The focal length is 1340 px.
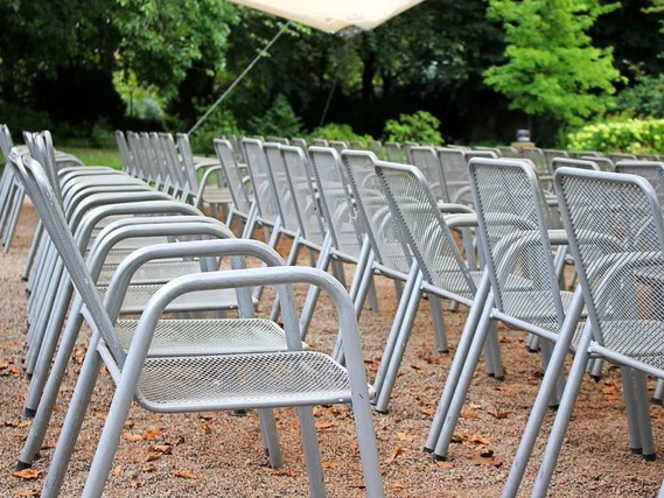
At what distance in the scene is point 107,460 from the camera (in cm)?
259

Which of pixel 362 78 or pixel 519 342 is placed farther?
pixel 362 78

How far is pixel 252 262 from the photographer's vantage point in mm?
10186

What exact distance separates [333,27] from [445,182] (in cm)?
404

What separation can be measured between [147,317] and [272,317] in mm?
4027

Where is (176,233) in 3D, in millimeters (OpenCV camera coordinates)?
(-416, -41, 3592)

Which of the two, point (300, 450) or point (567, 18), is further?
point (567, 18)

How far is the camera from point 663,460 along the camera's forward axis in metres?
4.21

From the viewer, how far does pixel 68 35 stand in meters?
20.7

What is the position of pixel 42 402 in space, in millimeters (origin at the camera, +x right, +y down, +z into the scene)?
(-825, 439, 3820)

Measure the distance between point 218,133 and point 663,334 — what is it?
26435 mm

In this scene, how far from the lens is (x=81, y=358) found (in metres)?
5.89

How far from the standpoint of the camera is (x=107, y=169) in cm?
784

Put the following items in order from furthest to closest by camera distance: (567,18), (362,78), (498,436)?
(362,78) > (567,18) > (498,436)

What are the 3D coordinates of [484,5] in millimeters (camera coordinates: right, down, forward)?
(4033, -6434, 35246)

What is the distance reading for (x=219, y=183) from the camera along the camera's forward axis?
10.7m

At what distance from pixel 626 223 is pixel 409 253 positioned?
5.90ft

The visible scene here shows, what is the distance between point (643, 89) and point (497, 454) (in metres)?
24.4

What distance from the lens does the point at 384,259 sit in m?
5.18

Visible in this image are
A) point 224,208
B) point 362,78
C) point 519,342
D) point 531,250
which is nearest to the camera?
point 531,250

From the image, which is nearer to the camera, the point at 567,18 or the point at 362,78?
the point at 567,18

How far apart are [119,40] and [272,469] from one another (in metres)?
22.0

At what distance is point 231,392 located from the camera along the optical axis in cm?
287
